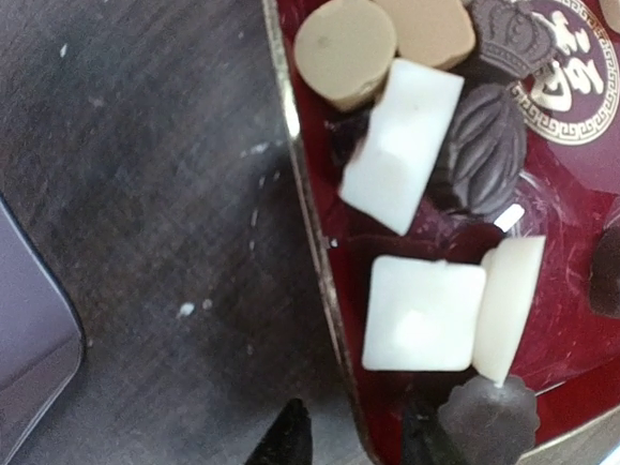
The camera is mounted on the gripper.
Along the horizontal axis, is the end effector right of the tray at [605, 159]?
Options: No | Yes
No
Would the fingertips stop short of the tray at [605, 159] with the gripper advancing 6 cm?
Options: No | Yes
No
